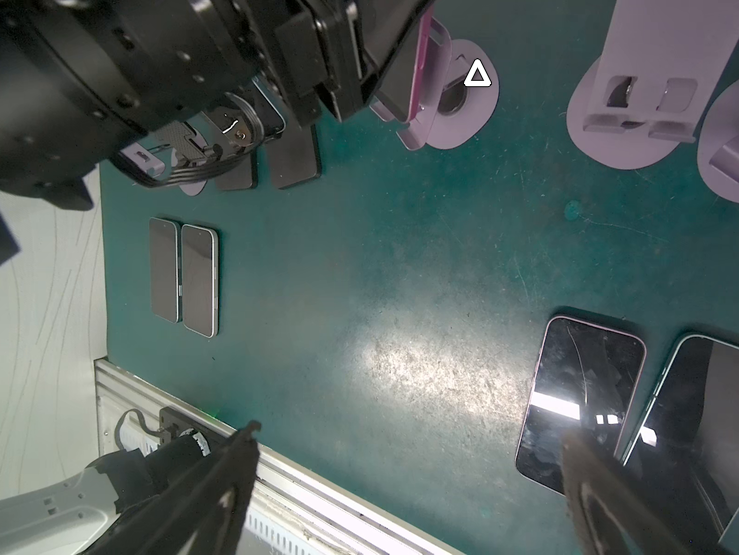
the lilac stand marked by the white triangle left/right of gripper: right
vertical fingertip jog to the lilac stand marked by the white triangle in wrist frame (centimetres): 10.7 up
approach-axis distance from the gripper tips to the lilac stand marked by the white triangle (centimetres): 25.2
